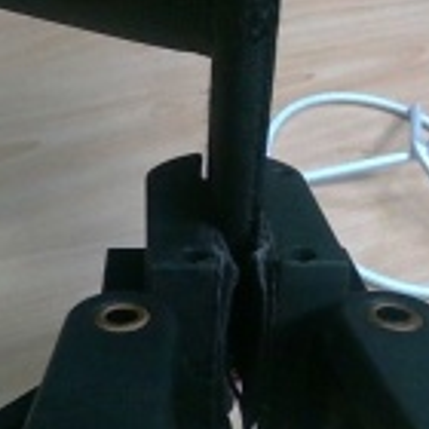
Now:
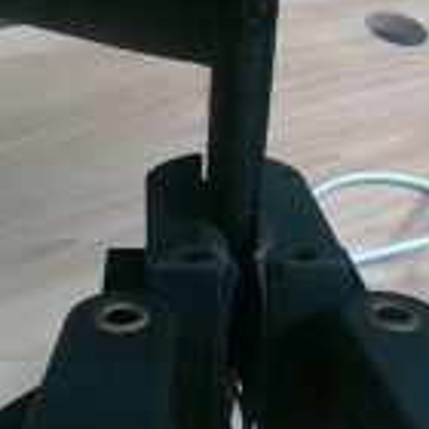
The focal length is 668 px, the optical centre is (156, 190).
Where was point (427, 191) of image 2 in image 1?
[401, 115]
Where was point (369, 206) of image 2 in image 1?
[343, 126]
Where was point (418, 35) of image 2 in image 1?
out of view
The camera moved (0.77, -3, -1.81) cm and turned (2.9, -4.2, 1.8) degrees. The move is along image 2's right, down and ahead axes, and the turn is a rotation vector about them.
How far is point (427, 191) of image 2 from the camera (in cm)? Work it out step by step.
Match in image 1: (401, 115)
Lens distortion: small
With the camera's turn undone = (401, 115) rotated by (-2.9, 4.2, -1.8) degrees = (455, 139)
Parallax in y = 139 − 191 = -52 px
Pixels from centre = 139 − 190 = -51 px
Depth = (focal length × move down − pixels from centre × move ahead) ÷ parallax = (668 × (-3) − (-51) × (-1.81)) ÷ (-52) = (-2004 − 92.31) ÷ (-52) = -2096.31 ÷ (-52) = 40.3 cm
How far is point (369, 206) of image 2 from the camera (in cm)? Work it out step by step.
Match in image 1: (343, 126)
Lens distortion: small
With the camera's turn undone = (343, 126) rotated by (-2.9, 4.2, -1.8) degrees = (395, 152)
Parallax in y = 152 − 206 = -54 px
Pixels from centre = 152 − 190 = -38 px
Depth = (focal length × move down − pixels from centre × move ahead) ÷ parallax = (668 × (-3) − (-38) × (-1.81)) ÷ (-54) = (-2004 − 68.78) ÷ (-54) = -2072.78 ÷ (-54) = 38.4 cm
